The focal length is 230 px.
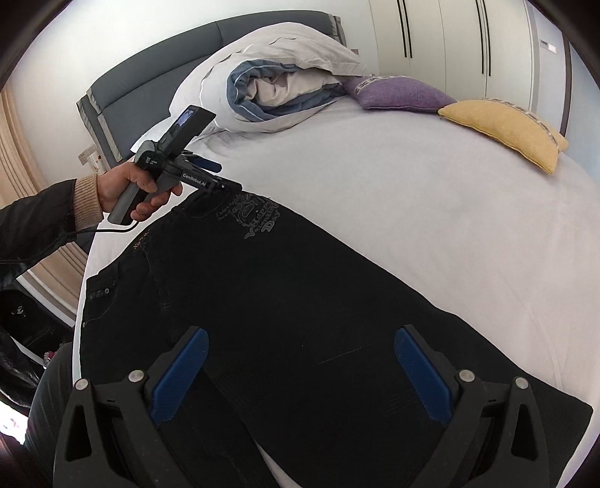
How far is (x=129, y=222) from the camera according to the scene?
28.6 cm

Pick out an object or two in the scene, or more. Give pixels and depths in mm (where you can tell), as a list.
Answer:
- yellow cushion (506, 127)
- purple cushion (398, 93): 637 mm
- rolled duvet (270, 89): 572 mm
- black pants (281, 299): 240 mm
- grey headboard (157, 86): 937 mm

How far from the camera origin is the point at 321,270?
254mm

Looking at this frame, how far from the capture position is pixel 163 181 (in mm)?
280

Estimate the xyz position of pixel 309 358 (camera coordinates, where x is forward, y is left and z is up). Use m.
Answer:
(0.197, -0.010, -0.093)

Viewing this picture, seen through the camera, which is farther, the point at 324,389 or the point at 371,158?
the point at 371,158

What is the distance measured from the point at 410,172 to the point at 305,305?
0.360m

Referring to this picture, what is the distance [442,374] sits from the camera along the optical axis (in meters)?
0.065

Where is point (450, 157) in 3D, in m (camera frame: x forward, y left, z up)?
(0.435, -0.371, 0.243)

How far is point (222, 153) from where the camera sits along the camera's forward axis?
65.9 cm

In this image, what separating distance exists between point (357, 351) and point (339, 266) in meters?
0.097

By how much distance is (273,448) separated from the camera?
151 millimetres

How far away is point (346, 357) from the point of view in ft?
0.630

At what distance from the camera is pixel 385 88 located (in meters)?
0.651

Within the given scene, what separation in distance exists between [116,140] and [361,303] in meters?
1.684

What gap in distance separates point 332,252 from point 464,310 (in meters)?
0.178

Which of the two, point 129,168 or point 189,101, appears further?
point 189,101

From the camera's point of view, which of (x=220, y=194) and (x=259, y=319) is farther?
(x=220, y=194)
